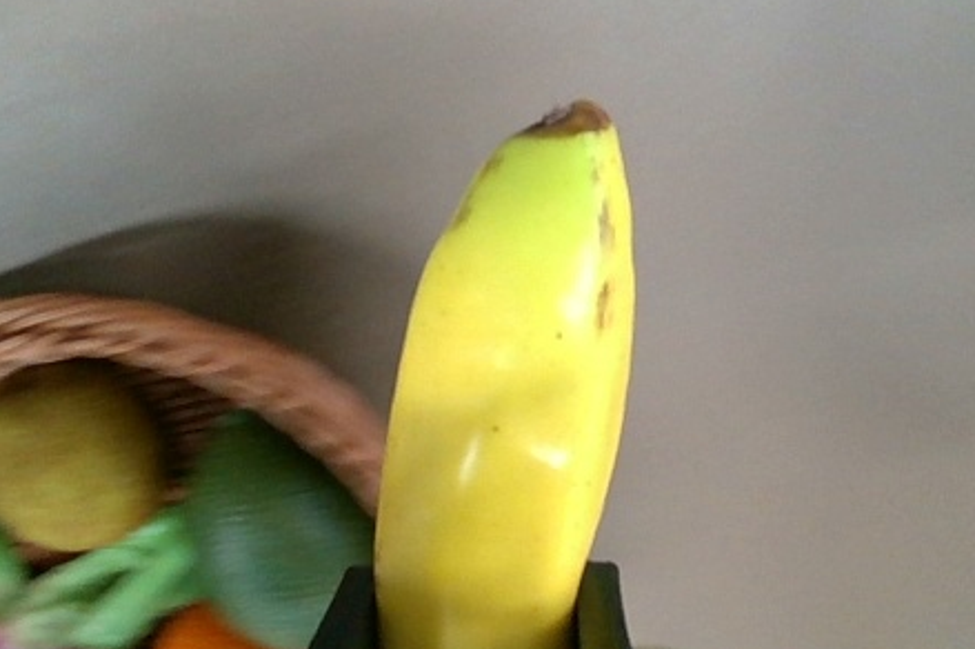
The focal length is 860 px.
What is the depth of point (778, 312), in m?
0.329
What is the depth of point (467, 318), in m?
0.123
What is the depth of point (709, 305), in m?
0.327
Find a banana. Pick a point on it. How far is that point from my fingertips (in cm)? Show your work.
Where the fingertips would meet: pixel (479, 607), depth ≈ 16.4 cm
Banana: pixel (514, 374), depth ≈ 12.1 cm
Forward = object depth - fingertip depth = 12.1 - 16.4 = -4.3 cm
Right of the fingertips ≈ 0.8 cm
Down from the fingertips ≈ -4.9 cm
Distance = sqrt(forward^2 + right^2 + down^2) = sqrt((-4.3)^2 + 0.8^2 + (-4.9)^2) = 6.6 cm
